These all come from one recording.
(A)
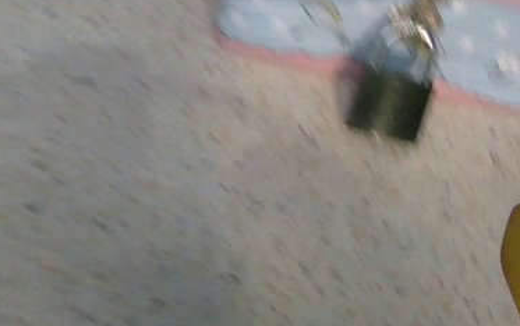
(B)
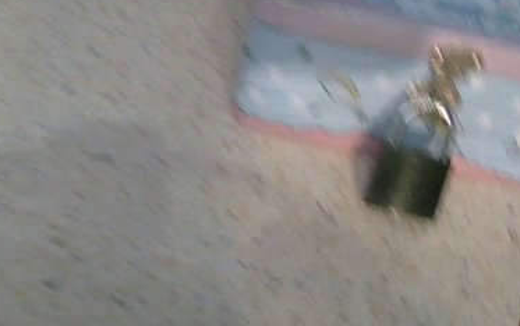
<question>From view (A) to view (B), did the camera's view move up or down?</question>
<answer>up</answer>
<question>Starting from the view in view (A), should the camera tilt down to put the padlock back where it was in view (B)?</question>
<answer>no</answer>
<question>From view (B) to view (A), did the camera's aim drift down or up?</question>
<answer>down</answer>
